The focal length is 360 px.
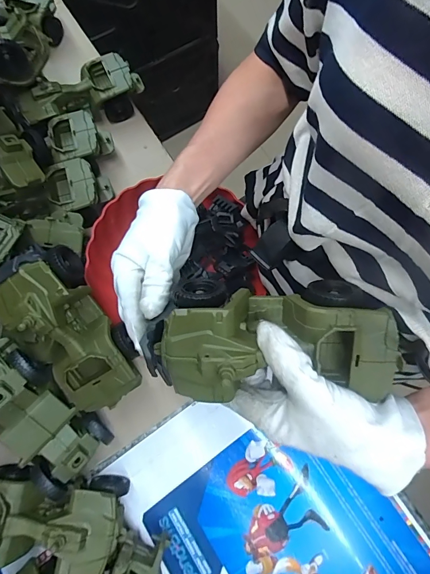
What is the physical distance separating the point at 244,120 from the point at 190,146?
0.064m

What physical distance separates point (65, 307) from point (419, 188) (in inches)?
13.88

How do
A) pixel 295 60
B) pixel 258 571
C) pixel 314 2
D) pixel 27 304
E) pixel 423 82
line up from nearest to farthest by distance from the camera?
pixel 423 82 → pixel 314 2 → pixel 295 60 → pixel 27 304 → pixel 258 571

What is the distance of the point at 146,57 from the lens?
0.959 m

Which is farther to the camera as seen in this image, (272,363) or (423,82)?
(272,363)

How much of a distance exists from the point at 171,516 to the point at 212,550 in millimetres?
60

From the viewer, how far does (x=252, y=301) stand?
1.008 feet

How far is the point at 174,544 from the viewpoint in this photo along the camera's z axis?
0.472 m

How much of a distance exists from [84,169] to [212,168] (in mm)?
235

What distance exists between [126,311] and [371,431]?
0.684 ft

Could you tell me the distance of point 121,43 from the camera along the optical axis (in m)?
0.882

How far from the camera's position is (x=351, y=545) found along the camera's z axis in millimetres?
468

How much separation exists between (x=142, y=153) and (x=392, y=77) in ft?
1.530

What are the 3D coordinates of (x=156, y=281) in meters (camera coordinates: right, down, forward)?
(-0.050, -0.008, 0.317)

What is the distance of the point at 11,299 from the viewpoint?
373 mm

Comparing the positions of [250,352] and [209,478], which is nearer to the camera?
[250,352]

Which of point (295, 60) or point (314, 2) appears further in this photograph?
point (295, 60)

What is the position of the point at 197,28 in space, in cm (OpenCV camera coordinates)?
(-5.2, -75.6, 95.0)

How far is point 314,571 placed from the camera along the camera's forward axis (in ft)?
1.521

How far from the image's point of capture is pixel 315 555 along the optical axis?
0.466m

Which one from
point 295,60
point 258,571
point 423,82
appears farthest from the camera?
point 258,571

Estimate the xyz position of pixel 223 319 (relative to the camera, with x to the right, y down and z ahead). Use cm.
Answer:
(0.7, 2.1, 26.7)

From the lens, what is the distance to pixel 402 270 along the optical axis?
0.846 ft
